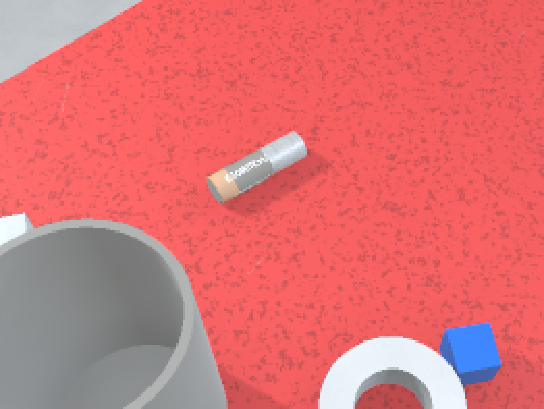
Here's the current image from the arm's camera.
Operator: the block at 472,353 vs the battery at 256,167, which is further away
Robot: The battery is farther.
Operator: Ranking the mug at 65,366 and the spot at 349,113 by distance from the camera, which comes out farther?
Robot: The spot at 349,113 is deeper.
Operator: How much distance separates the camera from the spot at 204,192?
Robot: About 362 millimeters.
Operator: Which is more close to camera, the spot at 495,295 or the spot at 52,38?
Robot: Pretty sure it's the spot at 495,295.
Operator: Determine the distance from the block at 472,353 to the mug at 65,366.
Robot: About 163 millimeters apart.
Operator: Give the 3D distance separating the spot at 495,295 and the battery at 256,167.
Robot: Looks like 131 millimeters.
